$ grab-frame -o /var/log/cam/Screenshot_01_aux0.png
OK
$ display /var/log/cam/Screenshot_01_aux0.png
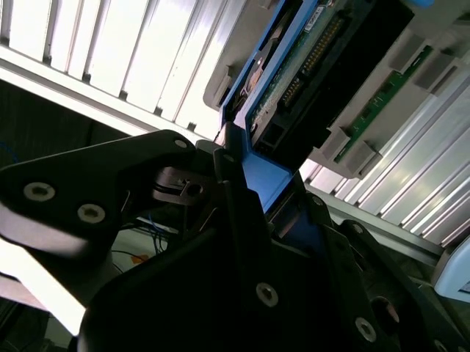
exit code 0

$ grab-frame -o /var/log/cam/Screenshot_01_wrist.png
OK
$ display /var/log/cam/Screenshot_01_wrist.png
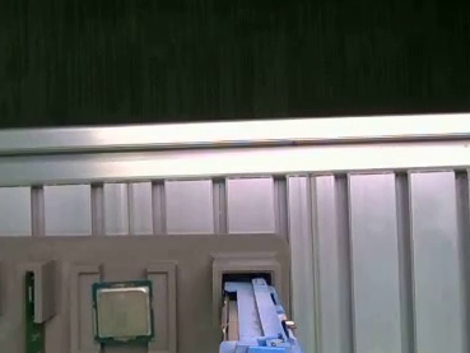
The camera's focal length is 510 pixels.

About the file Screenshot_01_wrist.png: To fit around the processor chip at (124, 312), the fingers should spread 3.6 centimetres.
